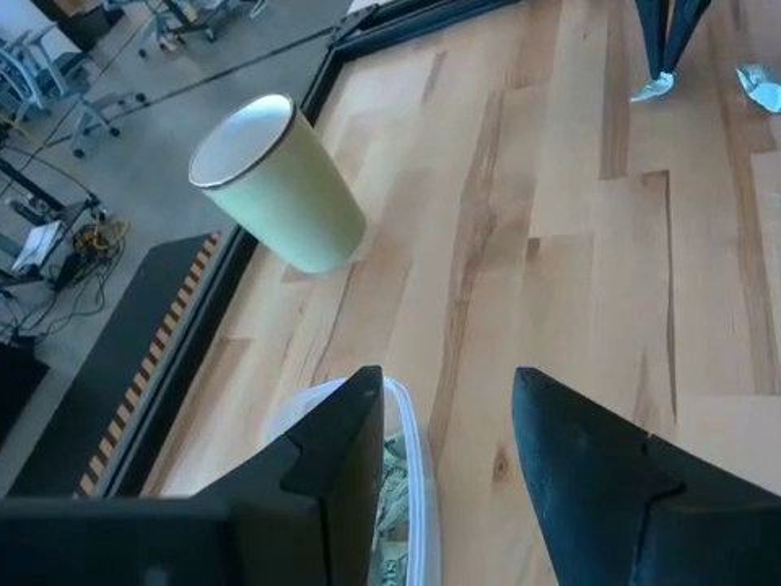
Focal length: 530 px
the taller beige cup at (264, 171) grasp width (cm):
8.1
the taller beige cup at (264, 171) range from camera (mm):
358
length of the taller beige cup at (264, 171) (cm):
13.9
